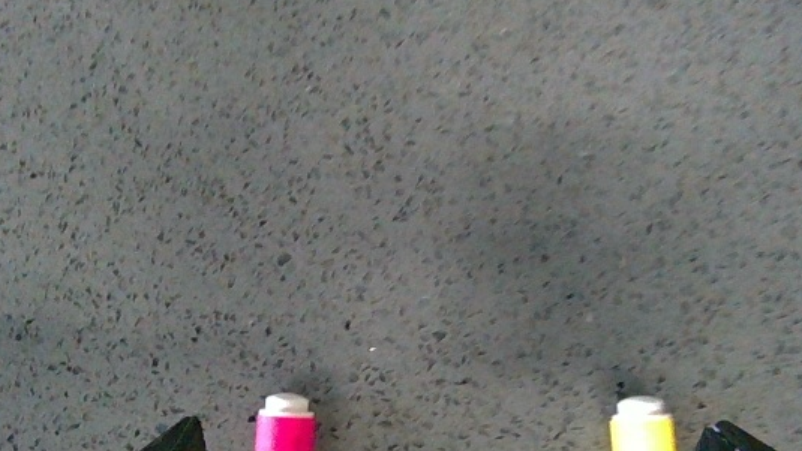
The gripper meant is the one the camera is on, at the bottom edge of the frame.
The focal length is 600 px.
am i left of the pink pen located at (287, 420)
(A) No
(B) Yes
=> (A)
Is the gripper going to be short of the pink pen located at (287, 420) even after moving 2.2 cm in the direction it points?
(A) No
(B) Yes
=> (B)
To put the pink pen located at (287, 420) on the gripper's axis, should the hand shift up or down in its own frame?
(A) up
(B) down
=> (B)
